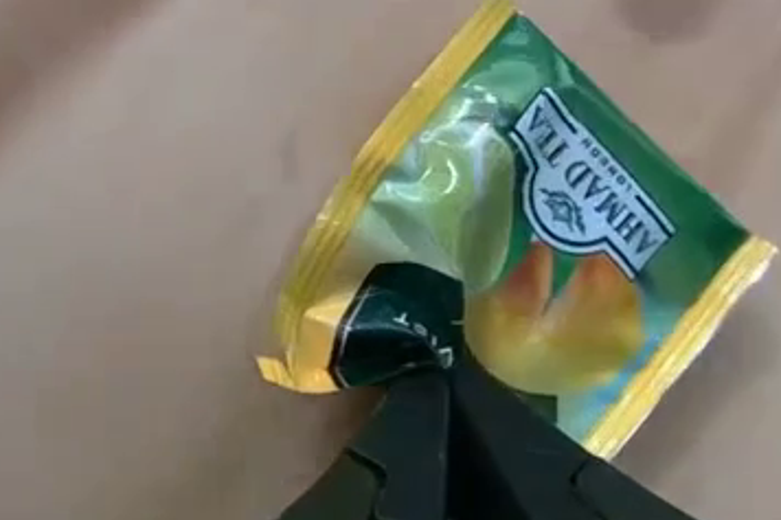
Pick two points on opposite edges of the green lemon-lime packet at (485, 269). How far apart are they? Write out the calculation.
True span: about 6.0 cm
Endpoints: (356, 163), (653, 407)
Span in pixels = sqrt((653 - 356)^2 + (407 - 163)^2) = 384 px
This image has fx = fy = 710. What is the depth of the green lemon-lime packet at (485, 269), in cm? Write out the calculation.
Distance from the camera = focal length * true span / span in pixels = 710 * 6.0 / 384 = 11.1 cm
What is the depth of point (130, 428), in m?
0.095
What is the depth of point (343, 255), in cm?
10.4
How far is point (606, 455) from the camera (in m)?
0.111
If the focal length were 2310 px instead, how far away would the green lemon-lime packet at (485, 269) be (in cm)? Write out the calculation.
Distance from the camera = focal length * true span / span in pixels = 2310 * 6.0 / 384 = 36.1 cm
